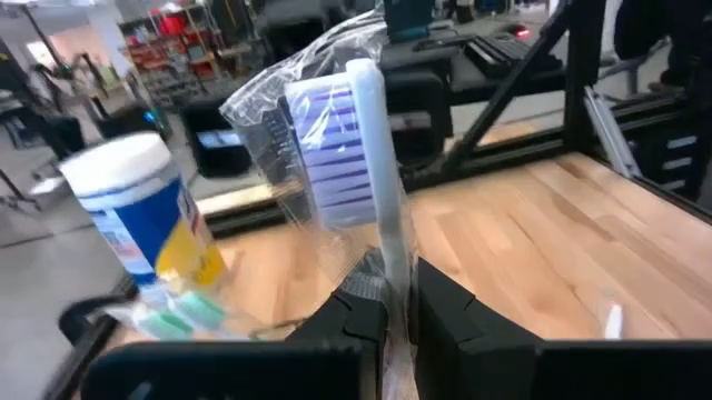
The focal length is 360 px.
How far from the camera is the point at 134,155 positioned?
1.388ft

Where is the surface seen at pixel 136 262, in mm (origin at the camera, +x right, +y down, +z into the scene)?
(-292, 76, 467)

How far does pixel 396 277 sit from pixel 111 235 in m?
0.482

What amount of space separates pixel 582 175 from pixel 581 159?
0.205ft

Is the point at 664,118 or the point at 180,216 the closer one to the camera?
the point at 180,216

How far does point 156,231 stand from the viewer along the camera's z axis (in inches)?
17.84

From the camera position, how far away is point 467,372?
0.182ft

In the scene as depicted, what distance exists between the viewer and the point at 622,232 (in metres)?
0.453

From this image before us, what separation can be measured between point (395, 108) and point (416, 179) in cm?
42.6

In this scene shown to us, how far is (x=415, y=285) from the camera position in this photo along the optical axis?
0.084 m

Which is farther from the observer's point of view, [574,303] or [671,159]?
[671,159]

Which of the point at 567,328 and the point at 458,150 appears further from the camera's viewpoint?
the point at 458,150

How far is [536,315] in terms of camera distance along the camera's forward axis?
37.3cm

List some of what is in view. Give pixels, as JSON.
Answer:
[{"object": "wrapped toothbrush", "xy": [373, 177]}]

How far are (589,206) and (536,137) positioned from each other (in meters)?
0.225

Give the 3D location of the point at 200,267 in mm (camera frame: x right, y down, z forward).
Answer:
(-224, 89, 508)

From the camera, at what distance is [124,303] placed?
1.756 feet

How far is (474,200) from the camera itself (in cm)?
59.9
